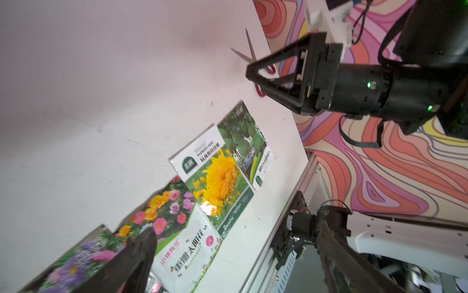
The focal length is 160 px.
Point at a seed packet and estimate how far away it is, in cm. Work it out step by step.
Location: (241, 133)
Edges: (229, 113), (265, 176)
Size in pixels = √((265 - 229)² + (176 - 113)²) = 73 px
Real size ≈ 17.7 cm
Depth = focal length × real size / size in pixels = 160 × 17.7 / 73 = 38.8 cm
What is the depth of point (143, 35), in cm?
25.6
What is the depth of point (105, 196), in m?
0.199
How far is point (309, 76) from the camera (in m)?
0.177
